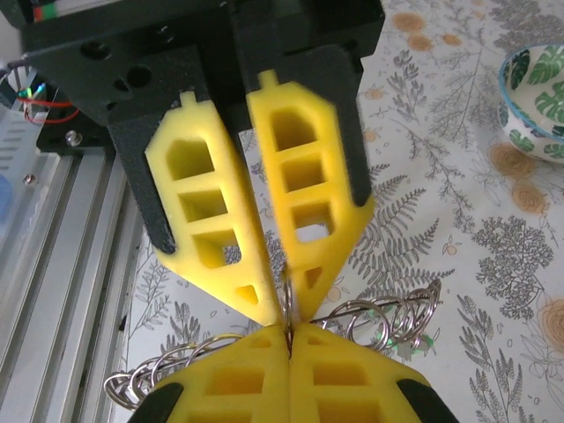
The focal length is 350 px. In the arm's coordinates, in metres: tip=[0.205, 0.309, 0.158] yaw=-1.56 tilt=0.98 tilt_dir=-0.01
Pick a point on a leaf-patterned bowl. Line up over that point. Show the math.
Leaf-patterned bowl: pixel (531, 74)
Where the gripper would land: (280, 385)
Error right in the image ~ 0.233 m
Error up in the image ~ 0.249 m
Image right, in the arm's axes = (cos(yaw), sin(yaw)) = (cos(-1.56), sin(-1.56)) = (0.011, -1.000)
Image up, in the arm's axes = (-sin(yaw), cos(yaw)) = (1.000, 0.011)
Move = error right * image right + error up * image up = 0.233 * (0.011, -1.000) + 0.249 * (1.000, 0.011) = (0.252, -0.230) m
New position = tip + move = (0.205, 0.309) + (0.252, -0.230) = (0.457, 0.079) m
Distance to move = sqrt(0.252**2 + (-0.230)**2) = 0.341 m
Lined up before the move (within 0.02 m)? 0.341 >= 0.02, so no
